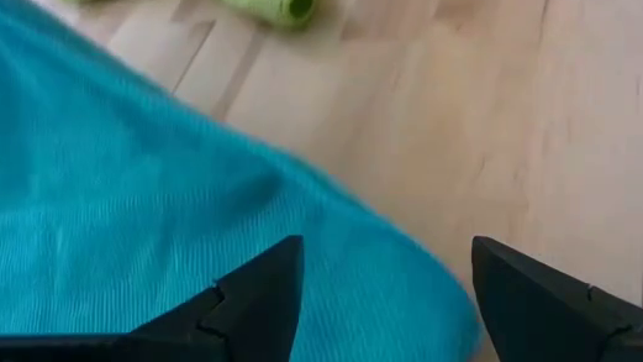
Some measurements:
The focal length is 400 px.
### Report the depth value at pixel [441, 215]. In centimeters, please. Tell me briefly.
Looks like 13.0 centimetres.

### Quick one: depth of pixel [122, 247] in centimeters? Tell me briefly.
Close to 16.6 centimetres.

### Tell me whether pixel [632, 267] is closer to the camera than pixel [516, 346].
no

